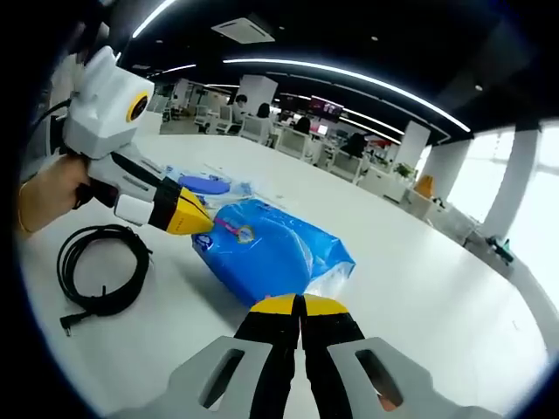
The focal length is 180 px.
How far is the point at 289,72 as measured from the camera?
4.39 m

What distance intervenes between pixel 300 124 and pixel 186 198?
2.70 metres

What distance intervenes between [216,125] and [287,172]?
3.64 meters

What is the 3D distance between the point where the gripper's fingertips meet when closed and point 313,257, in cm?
2.6

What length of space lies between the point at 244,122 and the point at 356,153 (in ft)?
6.65

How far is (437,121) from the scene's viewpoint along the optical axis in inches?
139.33

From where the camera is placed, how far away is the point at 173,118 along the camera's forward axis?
3.89 metres

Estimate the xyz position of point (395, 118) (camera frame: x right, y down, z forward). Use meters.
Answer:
(2.969, -2.866, 4.558)

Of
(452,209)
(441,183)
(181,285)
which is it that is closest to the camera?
(181,285)

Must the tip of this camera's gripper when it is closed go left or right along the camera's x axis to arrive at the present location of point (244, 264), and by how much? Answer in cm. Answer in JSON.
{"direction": "left", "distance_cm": 5.3}

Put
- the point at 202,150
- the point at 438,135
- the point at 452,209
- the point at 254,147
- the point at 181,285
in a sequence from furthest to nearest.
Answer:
1. the point at 438,135
2. the point at 452,209
3. the point at 254,147
4. the point at 202,150
5. the point at 181,285

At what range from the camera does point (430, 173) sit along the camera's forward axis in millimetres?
4197

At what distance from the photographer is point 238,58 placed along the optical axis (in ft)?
11.63

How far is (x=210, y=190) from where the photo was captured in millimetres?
324

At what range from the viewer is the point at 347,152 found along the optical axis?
250.1 cm

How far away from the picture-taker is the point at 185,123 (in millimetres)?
4079

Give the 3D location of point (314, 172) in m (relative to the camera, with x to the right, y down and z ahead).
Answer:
(0.082, -0.188, 0.858)

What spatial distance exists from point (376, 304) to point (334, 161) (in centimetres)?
268.7

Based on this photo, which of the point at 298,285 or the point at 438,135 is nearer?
the point at 298,285

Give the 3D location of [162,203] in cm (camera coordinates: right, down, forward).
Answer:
(-11.1, -0.7, 12.4)

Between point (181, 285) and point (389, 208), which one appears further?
point (389, 208)

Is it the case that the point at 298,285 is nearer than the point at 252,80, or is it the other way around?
the point at 298,285

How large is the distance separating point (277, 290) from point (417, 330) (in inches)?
9.31

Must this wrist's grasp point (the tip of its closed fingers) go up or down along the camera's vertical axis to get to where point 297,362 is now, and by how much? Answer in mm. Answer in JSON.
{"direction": "down", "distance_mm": 82}

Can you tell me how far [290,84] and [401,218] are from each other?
5.72 metres

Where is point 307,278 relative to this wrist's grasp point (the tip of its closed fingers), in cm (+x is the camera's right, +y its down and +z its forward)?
(-0.4, -0.8, 0.2)

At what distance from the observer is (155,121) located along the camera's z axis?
4.835 feet
